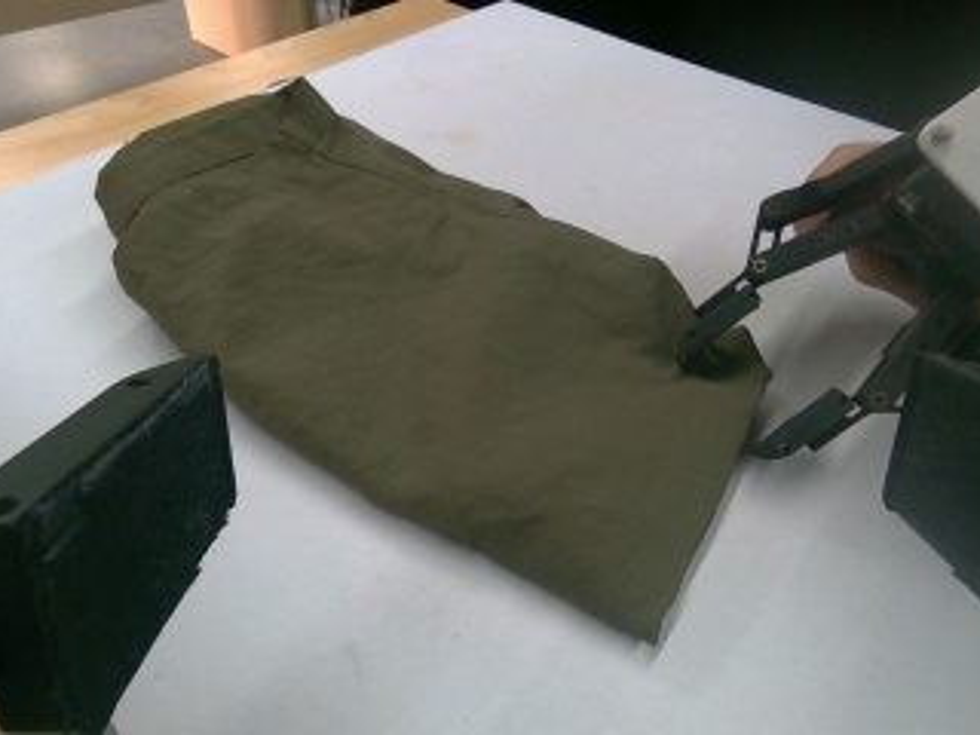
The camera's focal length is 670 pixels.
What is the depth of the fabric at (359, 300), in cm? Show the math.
Actual span ~ 28.2 cm
Opposite edges: (104, 168), (721, 488)
Apparent span = sqrt((721 - 104)**2 + (488 - 168)**2) = 695 px
Depth = focal length * actual span / apparent span = 670 * 28.2 / 695 = 27.2 cm
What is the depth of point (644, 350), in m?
0.272
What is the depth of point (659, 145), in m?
0.452
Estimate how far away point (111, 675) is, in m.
0.066
